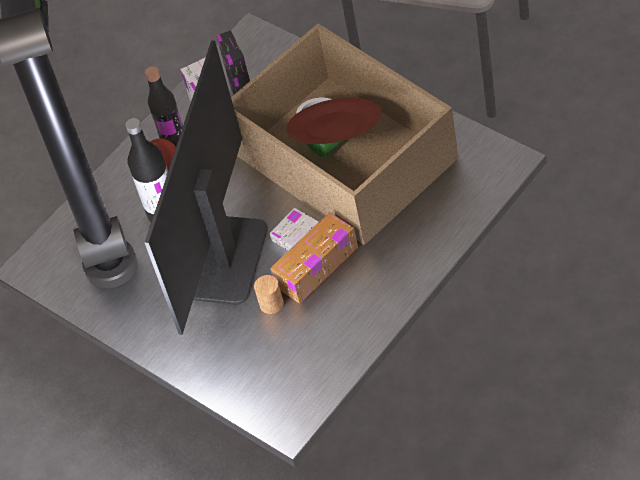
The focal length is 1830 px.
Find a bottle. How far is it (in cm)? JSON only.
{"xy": [145, 167], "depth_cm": 385.2}
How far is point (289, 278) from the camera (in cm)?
378.4
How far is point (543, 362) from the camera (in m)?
4.689
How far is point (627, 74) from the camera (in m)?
5.215
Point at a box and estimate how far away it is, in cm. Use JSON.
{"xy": [314, 257], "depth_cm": 380.7}
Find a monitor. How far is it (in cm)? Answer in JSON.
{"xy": [194, 211], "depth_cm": 371.0}
